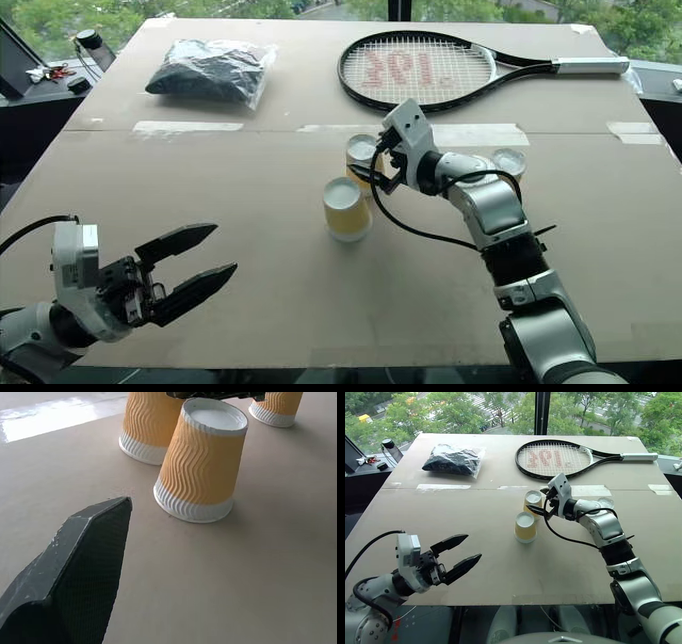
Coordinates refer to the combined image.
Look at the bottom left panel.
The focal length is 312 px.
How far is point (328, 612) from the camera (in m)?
0.216
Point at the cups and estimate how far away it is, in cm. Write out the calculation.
Position in the image: (201, 460)
Endpoints: (188, 520), (212, 399)
Size in the image = sqrt((212 - 188)**2 + (520 - 399)**2) = 123 px
True size ~ 10.0 cm
Distance from the camera = focal length * true size / size in the image = 312 * 10.0 / 123 = 25.4 cm
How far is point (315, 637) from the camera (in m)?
0.198
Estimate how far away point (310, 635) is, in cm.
19.9
